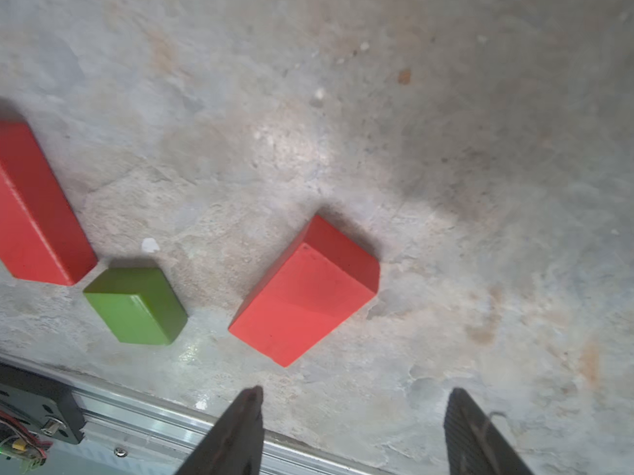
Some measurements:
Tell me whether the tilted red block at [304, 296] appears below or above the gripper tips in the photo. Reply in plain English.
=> The tilted red block at [304, 296] appears above the gripper tips in the photo.
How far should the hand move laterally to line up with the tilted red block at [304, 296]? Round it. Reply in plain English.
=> Something like 2 centimetres left.
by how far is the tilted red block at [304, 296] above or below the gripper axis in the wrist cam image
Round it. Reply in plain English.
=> Go 1 centimetre up.
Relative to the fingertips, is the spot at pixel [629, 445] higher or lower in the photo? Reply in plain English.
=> In the photo, the spot at pixel [629, 445] appears lower than the fingertips.
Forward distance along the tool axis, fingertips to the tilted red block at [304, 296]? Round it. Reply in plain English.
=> About 3 centimetres, forward only.
